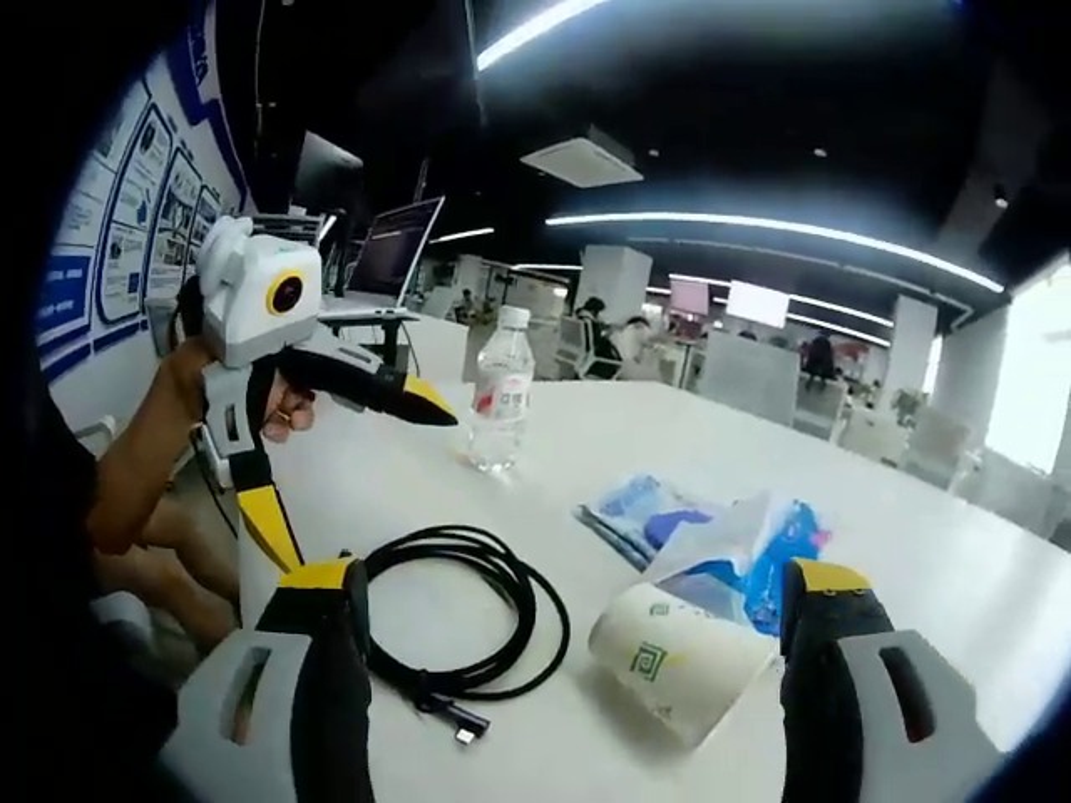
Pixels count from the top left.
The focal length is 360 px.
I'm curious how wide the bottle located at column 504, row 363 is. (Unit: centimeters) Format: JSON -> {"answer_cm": 5.3}
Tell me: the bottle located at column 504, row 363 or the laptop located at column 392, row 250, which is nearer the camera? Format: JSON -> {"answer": "bottle"}
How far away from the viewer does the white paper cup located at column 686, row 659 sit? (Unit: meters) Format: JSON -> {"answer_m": 0.118}
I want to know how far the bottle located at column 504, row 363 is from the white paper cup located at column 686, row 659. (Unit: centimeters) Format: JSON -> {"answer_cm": 29.6}
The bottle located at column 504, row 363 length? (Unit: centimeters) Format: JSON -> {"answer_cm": 17.2}
